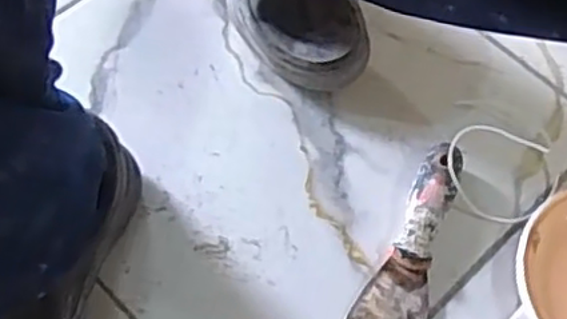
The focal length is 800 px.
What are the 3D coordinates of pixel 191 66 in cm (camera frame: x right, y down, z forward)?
(-7.9, -8.0, 68.1)

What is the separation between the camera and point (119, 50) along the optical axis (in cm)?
68.1

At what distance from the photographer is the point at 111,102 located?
0.655 m

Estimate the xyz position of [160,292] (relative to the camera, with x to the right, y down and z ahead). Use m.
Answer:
(-0.089, 0.097, 0.572)

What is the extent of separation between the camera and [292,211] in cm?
61.6

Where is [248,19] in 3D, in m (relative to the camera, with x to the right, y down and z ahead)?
(-0.029, -0.115, 0.661)

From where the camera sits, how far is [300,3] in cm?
67.6

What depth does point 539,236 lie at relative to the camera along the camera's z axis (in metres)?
0.604

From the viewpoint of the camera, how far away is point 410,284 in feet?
1.915

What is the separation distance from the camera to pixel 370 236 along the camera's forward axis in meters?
0.609

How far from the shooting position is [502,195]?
2.111 ft

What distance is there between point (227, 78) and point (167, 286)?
0.194 metres

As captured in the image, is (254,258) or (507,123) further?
(507,123)

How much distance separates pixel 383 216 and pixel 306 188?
2.52 inches

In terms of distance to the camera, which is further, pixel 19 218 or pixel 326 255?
pixel 326 255

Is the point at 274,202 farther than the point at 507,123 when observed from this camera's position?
No

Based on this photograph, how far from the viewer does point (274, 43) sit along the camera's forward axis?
2.162 ft

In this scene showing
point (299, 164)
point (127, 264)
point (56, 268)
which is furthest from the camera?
point (299, 164)

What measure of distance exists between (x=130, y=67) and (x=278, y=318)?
0.251 meters

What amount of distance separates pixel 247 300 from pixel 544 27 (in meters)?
0.274

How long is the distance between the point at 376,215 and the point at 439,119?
114 millimetres

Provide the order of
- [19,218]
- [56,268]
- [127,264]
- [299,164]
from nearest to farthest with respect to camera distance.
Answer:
1. [19,218]
2. [56,268]
3. [127,264]
4. [299,164]

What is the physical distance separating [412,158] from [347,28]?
0.415 feet
